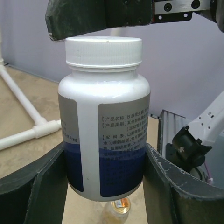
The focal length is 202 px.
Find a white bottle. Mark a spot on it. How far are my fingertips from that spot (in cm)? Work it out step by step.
Where the fingertips would meet: at (106, 146), depth ≈ 14.8 cm
White bottle: at (102, 112), depth ≈ 9.3 cm
Forward = object depth − fingertip depth = 9.3 − 14.8 = -5.5 cm
Right of the fingertips ≈ 0.1 cm
Down from the fingertips ≈ -2.5 cm
Total distance = √(forward² + right² + down²) = √((-5.5)² + 0.1² + (-2.5)²) = 6.0 cm
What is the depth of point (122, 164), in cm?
10.5
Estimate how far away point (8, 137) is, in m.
0.501
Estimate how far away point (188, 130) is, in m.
0.507
